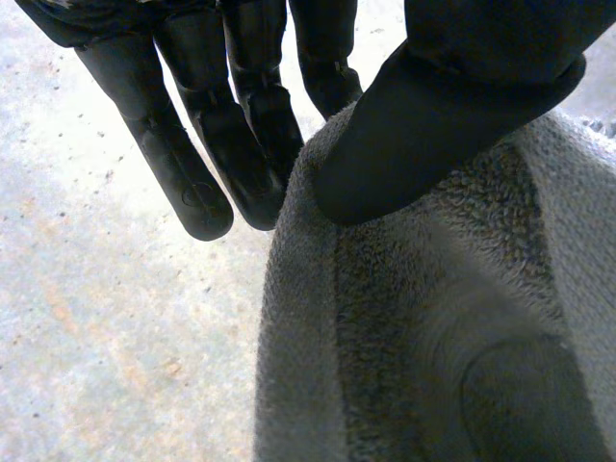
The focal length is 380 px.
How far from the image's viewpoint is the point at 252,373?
643mm

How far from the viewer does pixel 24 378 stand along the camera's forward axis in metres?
0.578

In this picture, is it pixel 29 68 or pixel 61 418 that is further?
pixel 29 68

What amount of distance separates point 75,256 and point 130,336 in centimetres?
16.9

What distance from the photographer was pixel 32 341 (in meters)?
0.595

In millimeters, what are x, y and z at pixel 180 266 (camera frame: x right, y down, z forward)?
(-229, 57, 673)

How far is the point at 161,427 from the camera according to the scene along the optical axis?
593 mm

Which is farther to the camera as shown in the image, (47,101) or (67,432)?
(47,101)

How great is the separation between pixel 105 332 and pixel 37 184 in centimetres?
29.7

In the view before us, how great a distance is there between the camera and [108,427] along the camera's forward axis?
22.81 inches

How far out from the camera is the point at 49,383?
0.582 meters

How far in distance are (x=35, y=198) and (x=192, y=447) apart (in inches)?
19.80

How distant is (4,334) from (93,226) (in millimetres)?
212

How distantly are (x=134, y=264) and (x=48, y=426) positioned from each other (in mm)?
271

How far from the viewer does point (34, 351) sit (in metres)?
0.591

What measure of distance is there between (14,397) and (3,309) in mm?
138

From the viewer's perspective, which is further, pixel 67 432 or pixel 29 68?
pixel 29 68

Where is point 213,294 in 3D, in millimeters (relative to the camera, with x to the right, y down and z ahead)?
(-170, 106, 670)

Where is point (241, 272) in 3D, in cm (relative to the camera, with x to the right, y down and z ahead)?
(-12.4, 7.1, 69.1)

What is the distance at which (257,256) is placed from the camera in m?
0.706

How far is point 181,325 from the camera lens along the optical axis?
64.4 cm
